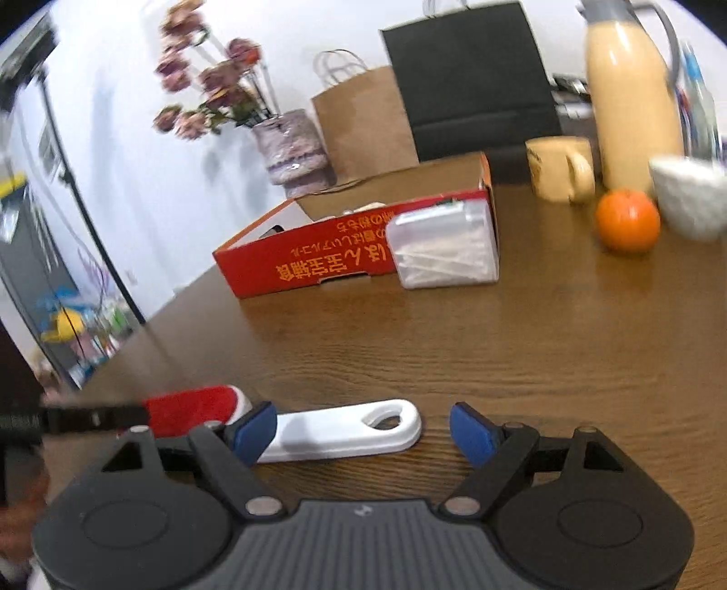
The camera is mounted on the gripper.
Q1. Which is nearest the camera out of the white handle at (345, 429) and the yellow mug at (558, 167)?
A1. white handle

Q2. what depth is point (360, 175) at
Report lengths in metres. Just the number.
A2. 0.636

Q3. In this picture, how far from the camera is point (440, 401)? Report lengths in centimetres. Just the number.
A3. 18.1

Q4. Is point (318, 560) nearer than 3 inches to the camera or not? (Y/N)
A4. Y

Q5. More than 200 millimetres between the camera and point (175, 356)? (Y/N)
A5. Y

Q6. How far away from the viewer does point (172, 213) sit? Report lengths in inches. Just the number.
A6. 40.5

